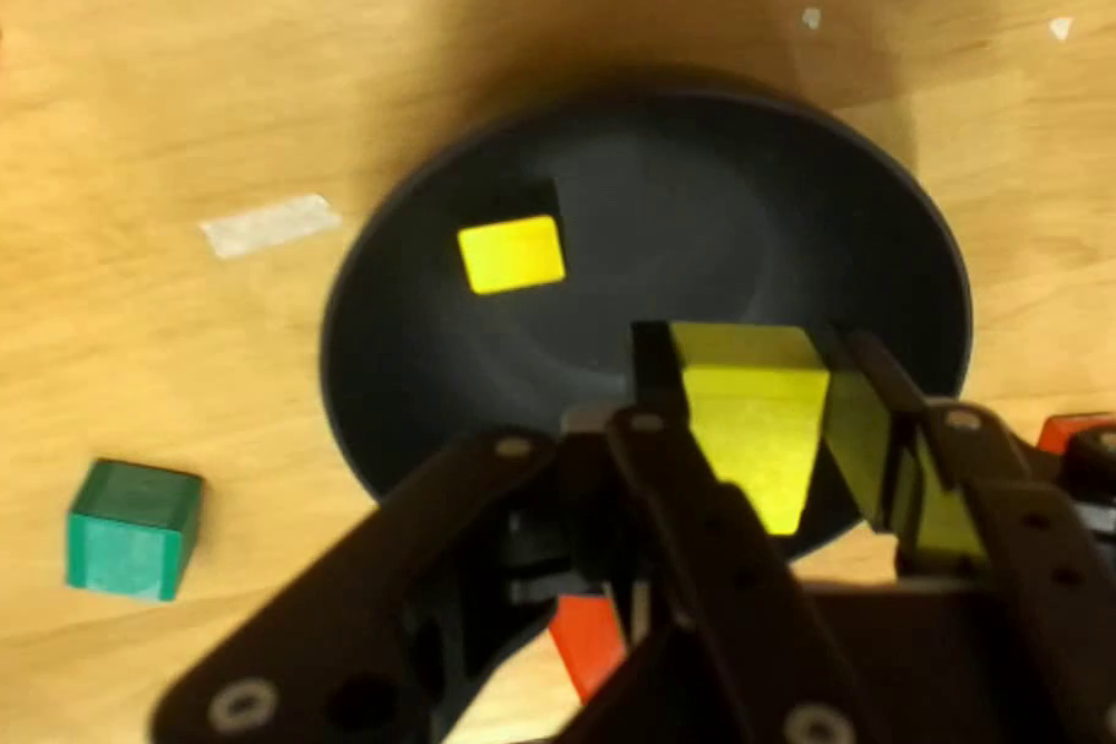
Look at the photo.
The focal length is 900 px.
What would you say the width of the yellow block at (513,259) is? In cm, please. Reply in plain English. From the image, the width of the yellow block at (513,259) is estimated at 3 cm.
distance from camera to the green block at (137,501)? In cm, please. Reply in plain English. Seen from the camera, the green block at (137,501) lies at a depth of 32 cm.
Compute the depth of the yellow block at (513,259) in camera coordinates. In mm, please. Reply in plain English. Looking through the camera, the yellow block at (513,259) is about 259 mm away.
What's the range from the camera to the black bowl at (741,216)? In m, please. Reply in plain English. From the lens, the black bowl at (741,216) is about 0.28 m away.
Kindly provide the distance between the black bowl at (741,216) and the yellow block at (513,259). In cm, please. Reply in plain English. The distance separating the black bowl at (741,216) and the yellow block at (513,259) is roughly 7 cm.
